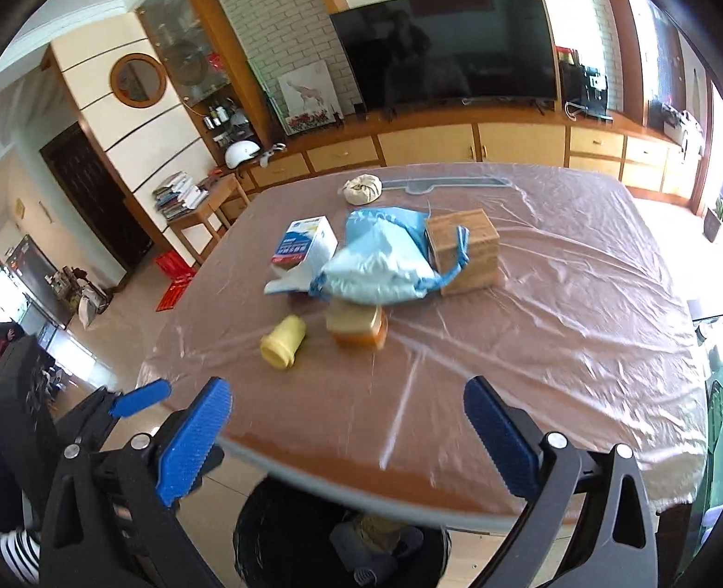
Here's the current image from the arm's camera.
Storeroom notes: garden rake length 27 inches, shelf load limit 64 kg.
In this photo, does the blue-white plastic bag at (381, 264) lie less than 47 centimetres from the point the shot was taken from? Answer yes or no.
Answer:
yes
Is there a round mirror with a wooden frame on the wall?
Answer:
Yes, there is.
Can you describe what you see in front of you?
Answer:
A plastic-covered table in a living room holds a shiny light-blue bag, a few boxes and blocks and a small yellow object, with blue-padded grippers and a black bin in the foreground.
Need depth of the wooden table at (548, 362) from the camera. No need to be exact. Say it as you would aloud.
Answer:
nineteen centimetres
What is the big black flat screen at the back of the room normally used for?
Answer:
Watching TV or videos.
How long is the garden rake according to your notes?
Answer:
The garden rake is 27 inches long.
